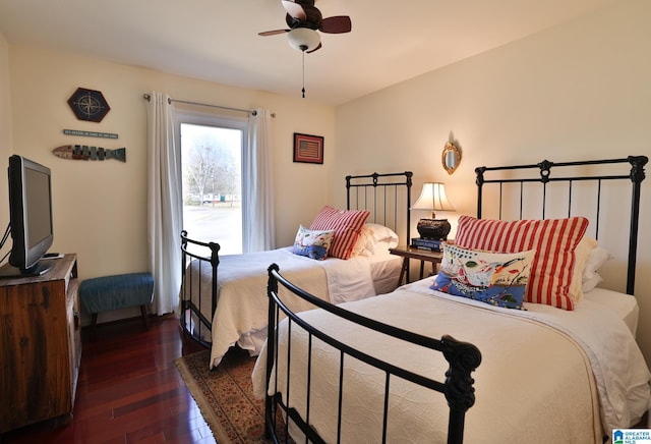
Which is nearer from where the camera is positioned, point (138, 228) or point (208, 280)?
point (208, 280)

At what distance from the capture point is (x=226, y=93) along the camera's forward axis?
11.6 ft

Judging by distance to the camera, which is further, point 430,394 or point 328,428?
point 328,428

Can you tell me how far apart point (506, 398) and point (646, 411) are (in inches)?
47.2

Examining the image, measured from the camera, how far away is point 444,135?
9.92 ft

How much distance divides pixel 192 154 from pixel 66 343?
2224mm

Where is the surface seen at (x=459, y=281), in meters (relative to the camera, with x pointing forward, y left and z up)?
(1.79, -0.75, -0.33)

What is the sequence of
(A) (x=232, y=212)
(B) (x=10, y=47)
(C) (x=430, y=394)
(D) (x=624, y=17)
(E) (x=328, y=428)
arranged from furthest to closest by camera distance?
(A) (x=232, y=212)
(B) (x=10, y=47)
(D) (x=624, y=17)
(E) (x=328, y=428)
(C) (x=430, y=394)

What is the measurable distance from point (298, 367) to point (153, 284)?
2173 mm

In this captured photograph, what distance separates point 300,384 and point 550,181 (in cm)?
222

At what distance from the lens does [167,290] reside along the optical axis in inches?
125

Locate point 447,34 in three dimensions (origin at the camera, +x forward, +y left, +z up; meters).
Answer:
(2.37, -0.90, 1.39)

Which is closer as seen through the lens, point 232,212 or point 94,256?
point 94,256

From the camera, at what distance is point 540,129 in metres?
2.37

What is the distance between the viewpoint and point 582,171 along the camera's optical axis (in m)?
2.18

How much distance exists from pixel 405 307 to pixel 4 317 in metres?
1.99

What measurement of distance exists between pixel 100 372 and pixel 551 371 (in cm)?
264

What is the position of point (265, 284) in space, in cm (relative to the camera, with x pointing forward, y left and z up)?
(231, 43, -45)

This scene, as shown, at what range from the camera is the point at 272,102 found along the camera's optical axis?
3826 mm

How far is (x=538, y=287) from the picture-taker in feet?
5.51

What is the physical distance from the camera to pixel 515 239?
1.85 metres

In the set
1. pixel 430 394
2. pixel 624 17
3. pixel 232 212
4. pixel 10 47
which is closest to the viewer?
pixel 430 394

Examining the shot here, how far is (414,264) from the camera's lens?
3350mm
